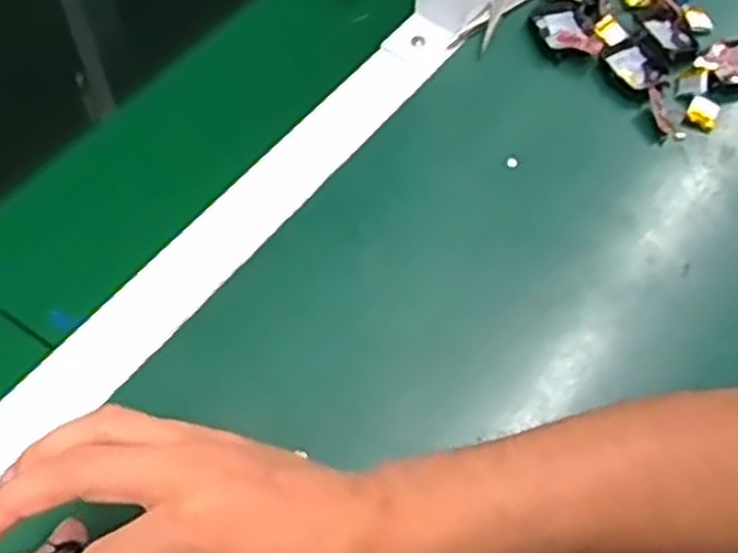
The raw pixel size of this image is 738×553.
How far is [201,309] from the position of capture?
48.4 cm

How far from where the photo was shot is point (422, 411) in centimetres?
44.8

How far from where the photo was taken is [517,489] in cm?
36.2

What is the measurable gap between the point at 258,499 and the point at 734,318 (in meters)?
0.295

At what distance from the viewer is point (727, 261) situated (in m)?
0.498

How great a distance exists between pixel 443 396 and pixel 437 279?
7.3 centimetres

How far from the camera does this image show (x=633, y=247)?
1.663 feet

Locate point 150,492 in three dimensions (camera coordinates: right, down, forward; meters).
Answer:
(-0.082, 0.081, 0.332)

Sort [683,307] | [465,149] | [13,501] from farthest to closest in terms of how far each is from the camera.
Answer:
[465,149]
[683,307]
[13,501]

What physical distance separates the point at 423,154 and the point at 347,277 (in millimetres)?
101

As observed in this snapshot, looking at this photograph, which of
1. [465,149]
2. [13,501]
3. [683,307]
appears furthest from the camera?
[465,149]

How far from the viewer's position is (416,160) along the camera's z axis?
1.763 feet

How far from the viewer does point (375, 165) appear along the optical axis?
53.6cm

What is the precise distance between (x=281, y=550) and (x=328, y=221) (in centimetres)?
22.7

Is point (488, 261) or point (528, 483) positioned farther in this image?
point (488, 261)

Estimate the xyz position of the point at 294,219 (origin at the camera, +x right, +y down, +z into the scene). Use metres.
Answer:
(-0.043, -0.033, 0.511)

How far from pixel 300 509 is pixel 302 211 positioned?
21.5 cm

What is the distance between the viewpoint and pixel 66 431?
0.349 metres

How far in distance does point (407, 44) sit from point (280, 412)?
27.3cm

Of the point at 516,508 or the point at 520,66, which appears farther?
the point at 520,66

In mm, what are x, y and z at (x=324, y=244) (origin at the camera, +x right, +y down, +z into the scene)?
(-25, -18, 503)

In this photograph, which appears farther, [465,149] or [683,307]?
[465,149]

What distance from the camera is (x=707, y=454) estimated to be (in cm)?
36.0
